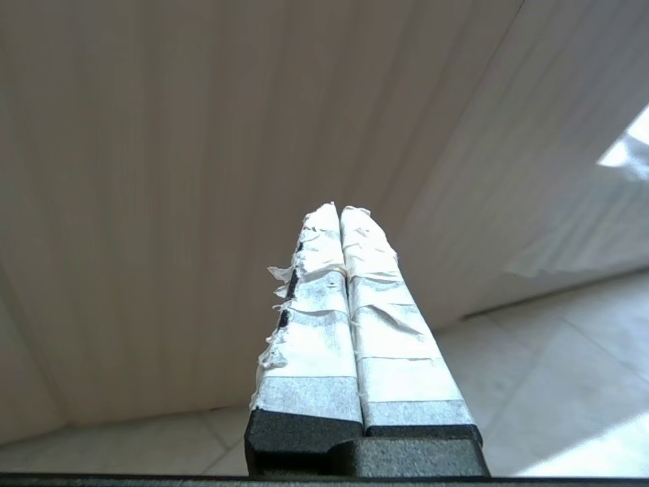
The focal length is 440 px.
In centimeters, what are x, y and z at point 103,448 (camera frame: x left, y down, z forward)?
(38.4, 35.7, 73.1)

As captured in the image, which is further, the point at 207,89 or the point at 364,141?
the point at 364,141

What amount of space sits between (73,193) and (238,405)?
60.7 cm

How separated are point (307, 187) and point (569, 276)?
0.972 m

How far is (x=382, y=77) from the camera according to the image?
41.4 centimetres

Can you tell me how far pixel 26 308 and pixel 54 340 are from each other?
81mm

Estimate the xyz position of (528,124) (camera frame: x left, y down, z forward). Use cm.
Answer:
(-25.4, -14.9, 55.9)

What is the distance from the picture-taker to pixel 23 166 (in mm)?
335

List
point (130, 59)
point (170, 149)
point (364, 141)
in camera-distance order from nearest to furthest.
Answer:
point (130, 59) → point (170, 149) → point (364, 141)

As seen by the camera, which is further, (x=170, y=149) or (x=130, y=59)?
(x=170, y=149)

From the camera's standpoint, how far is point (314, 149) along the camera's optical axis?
0.451m

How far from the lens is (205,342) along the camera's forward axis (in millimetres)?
672

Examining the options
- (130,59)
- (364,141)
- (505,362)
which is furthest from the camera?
(505,362)

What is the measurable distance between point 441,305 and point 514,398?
31.8cm

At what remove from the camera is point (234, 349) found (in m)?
0.719

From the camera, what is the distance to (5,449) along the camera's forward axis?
0.684 meters

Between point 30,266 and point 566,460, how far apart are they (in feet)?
3.583

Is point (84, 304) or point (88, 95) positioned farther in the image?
point (84, 304)

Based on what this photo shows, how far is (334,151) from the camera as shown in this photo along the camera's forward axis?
465 millimetres

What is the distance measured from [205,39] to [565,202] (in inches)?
28.20

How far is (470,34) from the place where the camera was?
41.6 centimetres

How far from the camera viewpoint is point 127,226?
42.7 cm

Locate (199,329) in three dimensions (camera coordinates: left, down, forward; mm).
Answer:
(184, 125, 632)
